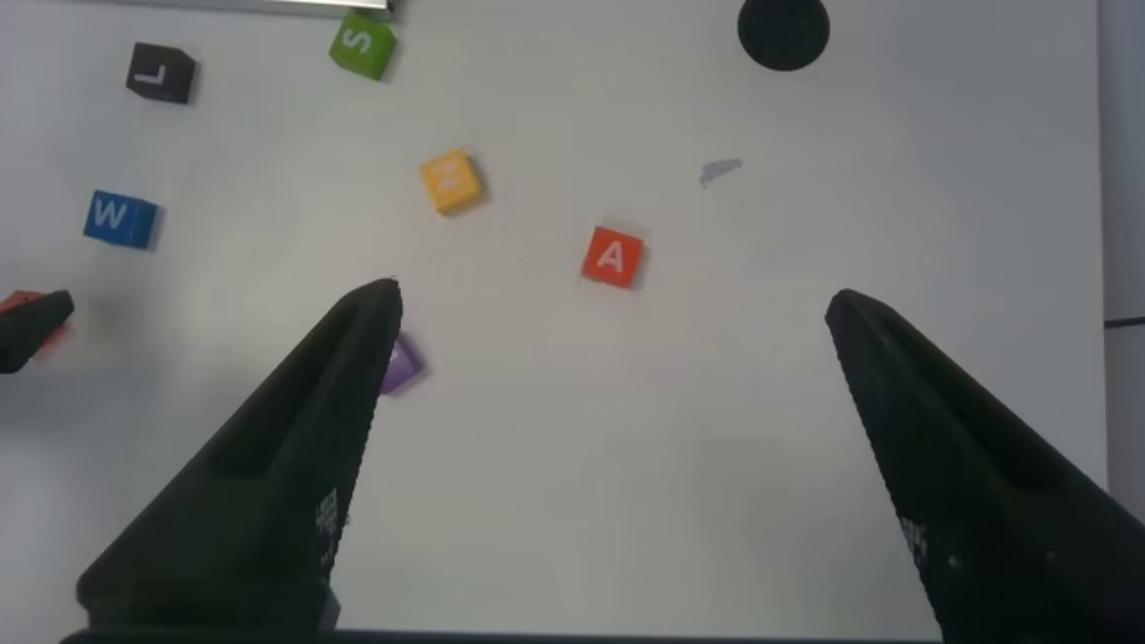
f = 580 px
Prompt: Splitting the image with a vertical line between the block seen at (161, 72) and the green tile seen at (364, 42), is the green tile seen at (364, 42) in the left or right part?
Response: Right.

Prompt: With image x growing to the right, if the target is the block seen at (161, 72) and the gripper is at the green tile seen at (364, 42), is the error (target x minus gripper x) negative or positive?
Response: Negative.

